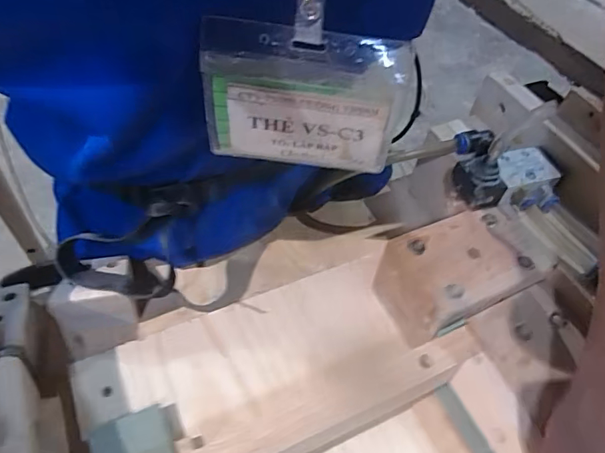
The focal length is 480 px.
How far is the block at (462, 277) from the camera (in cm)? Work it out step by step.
Edges: (383, 305), (525, 228)
Actual size ≈ 12.4 cm
Apparent size = sqrt((525 - 383)^2 + (305 - 228)^2) = 162 px
Distance from the camera = focal length * actual size / apparent size = 480 * 12.4 / 162 = 36.7 cm
